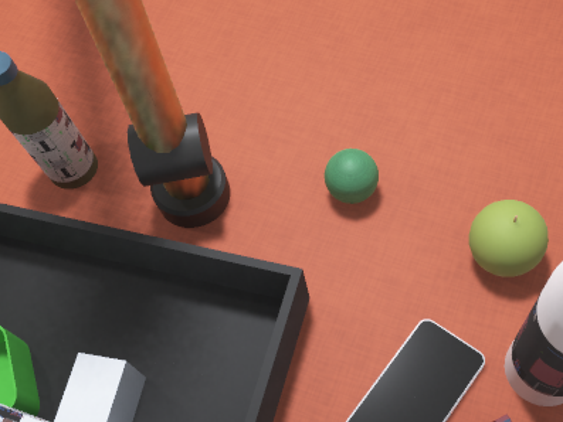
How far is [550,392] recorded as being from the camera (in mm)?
574

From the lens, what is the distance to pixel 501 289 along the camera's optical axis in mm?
680

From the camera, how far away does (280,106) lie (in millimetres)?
831

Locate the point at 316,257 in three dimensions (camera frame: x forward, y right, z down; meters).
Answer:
(0.726, 0.039, 0.050)

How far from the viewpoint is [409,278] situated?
0.700m

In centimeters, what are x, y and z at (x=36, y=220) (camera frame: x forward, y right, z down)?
(70.8, -24.6, 1.1)

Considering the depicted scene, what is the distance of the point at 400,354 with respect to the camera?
0.652 metres

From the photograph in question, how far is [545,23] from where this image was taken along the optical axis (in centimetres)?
84.3

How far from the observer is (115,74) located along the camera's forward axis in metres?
0.601

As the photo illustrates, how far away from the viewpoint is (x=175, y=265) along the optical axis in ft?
2.321

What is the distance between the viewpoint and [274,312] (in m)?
0.698
